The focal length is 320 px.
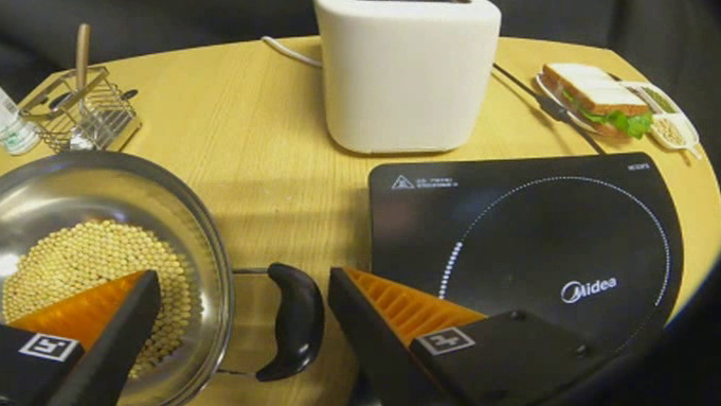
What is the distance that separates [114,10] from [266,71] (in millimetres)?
479

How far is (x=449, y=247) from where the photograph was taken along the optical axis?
0.579 feet

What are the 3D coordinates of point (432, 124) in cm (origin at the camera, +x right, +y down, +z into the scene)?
(6.2, -6.7, 24.7)

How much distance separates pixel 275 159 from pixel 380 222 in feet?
0.489

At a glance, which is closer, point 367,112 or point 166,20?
point 367,112

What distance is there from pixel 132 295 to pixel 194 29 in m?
0.724

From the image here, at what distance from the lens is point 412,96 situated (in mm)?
221

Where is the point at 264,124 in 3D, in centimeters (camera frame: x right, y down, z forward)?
(-10.0, -9.4, 32.0)

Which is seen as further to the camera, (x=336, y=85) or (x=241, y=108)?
(x=241, y=108)

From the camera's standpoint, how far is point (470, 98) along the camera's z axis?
0.225 m

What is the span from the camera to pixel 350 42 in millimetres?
183

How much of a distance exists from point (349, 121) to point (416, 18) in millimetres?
118

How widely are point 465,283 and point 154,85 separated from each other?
19.27 inches

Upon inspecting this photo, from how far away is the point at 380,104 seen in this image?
0.230 m

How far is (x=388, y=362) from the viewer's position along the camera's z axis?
9.2 centimetres

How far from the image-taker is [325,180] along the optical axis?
0.276 m

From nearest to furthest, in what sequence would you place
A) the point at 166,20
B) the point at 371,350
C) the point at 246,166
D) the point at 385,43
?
1. the point at 371,350
2. the point at 385,43
3. the point at 246,166
4. the point at 166,20

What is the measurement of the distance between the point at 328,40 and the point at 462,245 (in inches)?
6.72

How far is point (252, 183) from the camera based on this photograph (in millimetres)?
272

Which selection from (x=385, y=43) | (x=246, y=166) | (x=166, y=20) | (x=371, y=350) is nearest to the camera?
(x=371, y=350)

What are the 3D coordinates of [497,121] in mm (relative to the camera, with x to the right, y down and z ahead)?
(157, -87, 306)

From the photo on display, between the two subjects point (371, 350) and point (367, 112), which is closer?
point (371, 350)

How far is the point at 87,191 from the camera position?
0.543ft
